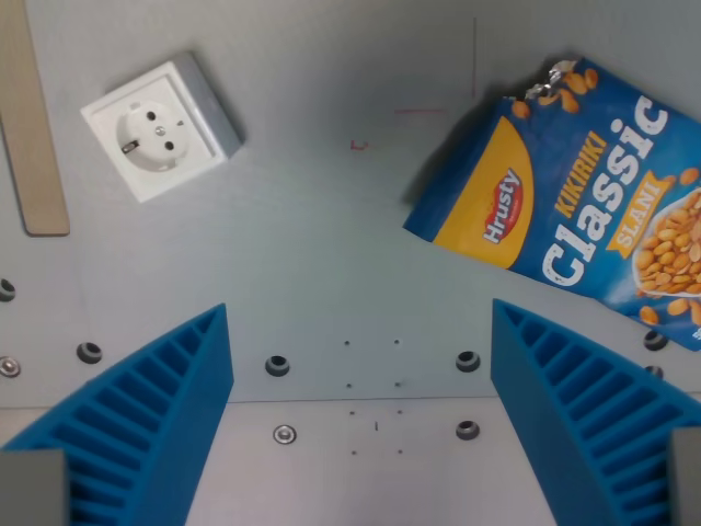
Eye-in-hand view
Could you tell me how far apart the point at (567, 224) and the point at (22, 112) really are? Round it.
Around 34 centimetres, point to point.
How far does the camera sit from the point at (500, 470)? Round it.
53 centimetres from the camera.
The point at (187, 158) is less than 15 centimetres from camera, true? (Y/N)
N
